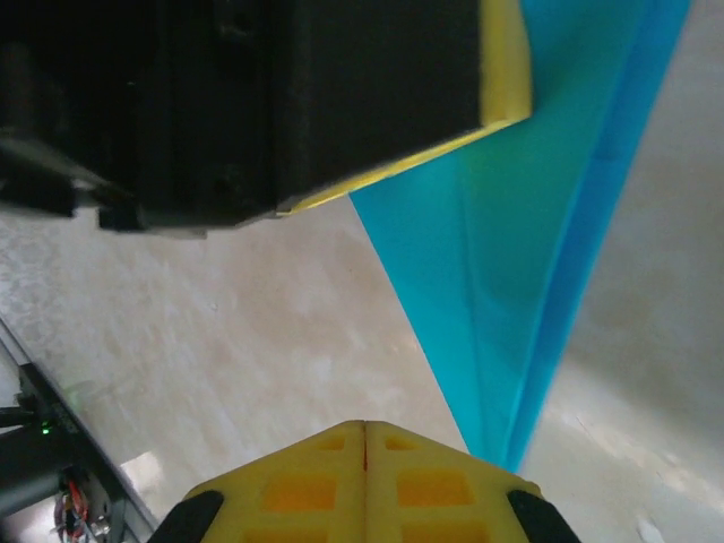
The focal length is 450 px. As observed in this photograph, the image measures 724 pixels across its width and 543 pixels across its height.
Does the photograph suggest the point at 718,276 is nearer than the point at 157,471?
Yes

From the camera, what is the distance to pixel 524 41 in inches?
3.69

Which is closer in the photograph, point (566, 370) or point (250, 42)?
point (250, 42)

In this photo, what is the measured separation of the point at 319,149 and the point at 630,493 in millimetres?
109

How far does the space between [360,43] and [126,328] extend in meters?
0.262

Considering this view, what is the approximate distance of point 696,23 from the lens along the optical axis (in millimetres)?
86

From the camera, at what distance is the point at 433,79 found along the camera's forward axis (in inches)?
2.75

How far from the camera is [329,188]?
68 mm

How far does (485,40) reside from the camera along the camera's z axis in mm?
72

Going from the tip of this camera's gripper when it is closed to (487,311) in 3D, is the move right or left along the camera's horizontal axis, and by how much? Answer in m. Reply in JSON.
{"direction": "right", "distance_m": 0.034}

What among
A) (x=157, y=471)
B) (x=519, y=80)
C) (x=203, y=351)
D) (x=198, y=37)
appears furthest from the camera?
(x=157, y=471)

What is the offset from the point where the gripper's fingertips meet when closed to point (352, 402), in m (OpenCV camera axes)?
(-0.004, 0.010, 0.067)

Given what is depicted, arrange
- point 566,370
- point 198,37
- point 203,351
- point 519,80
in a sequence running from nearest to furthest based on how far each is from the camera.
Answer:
point 198,37, point 519,80, point 566,370, point 203,351

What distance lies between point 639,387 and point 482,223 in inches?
2.11

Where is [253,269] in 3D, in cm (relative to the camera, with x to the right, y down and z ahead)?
(-4.5, -0.3, 18.4)

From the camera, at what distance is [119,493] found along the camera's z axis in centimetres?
32.0

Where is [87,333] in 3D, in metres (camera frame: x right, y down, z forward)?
(-0.198, 0.041, 0.318)

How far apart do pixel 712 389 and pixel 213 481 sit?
10.0cm

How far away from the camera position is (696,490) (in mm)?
98

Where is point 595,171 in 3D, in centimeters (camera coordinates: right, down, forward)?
(5.2, -2.4, 9.9)

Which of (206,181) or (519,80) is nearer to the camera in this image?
(206,181)

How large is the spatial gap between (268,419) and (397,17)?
169 mm

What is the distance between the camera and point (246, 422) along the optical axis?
20.6 cm

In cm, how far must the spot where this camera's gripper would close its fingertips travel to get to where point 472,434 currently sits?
5.1

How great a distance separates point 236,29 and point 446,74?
0.107 ft

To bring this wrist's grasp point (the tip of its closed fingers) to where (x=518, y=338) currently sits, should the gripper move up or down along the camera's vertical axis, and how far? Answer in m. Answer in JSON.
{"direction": "up", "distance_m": 0.019}

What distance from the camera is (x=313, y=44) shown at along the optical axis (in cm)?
6.5
